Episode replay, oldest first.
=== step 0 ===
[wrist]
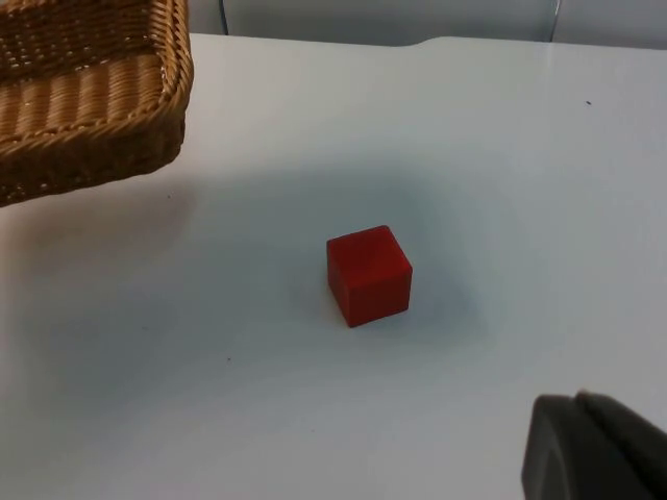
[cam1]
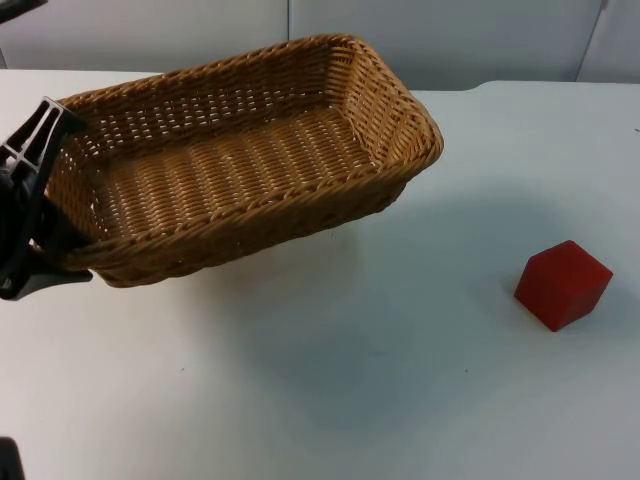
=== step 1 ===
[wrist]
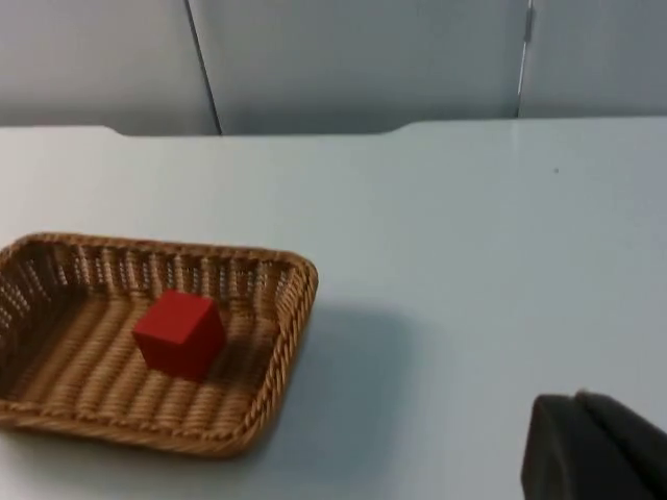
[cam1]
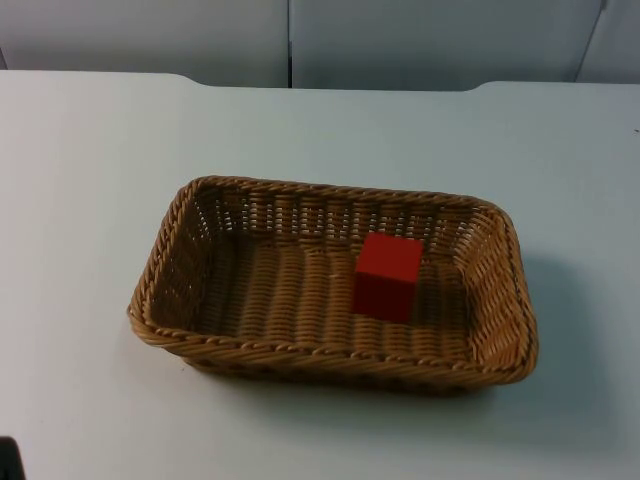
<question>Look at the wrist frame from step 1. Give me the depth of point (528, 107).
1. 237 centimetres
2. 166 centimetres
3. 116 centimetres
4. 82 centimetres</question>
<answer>4</answer>
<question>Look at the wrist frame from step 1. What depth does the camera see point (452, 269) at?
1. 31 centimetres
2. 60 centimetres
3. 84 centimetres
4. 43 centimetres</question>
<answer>2</answer>
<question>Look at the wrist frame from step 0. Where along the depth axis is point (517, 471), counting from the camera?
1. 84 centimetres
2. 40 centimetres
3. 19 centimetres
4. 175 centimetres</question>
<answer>2</answer>
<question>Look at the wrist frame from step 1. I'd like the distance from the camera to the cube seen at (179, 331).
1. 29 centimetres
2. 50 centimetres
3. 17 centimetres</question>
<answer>2</answer>
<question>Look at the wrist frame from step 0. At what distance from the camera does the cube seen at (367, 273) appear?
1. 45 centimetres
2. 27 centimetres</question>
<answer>1</answer>
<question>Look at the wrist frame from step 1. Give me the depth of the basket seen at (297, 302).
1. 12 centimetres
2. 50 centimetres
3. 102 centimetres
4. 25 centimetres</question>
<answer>2</answer>
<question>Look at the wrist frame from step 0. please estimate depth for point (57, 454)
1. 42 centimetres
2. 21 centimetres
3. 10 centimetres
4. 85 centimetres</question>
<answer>1</answer>
